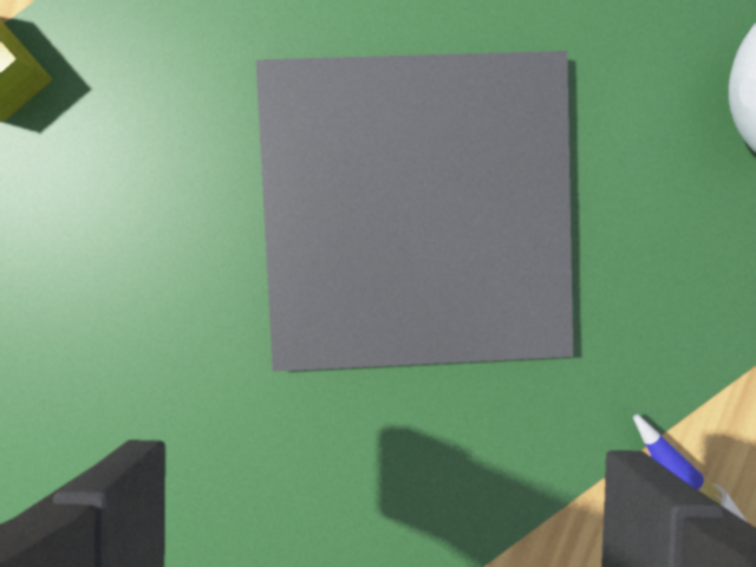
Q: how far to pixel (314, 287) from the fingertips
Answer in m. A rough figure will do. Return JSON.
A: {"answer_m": 0.08}
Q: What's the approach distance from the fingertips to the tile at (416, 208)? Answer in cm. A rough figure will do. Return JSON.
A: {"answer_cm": 7}
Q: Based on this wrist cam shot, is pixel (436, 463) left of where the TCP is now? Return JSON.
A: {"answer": false}
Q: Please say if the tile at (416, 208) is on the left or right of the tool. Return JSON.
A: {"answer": "right"}
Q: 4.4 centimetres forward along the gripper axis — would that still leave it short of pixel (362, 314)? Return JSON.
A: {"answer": true}
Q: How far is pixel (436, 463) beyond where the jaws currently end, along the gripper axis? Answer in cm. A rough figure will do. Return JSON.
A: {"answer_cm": 8}
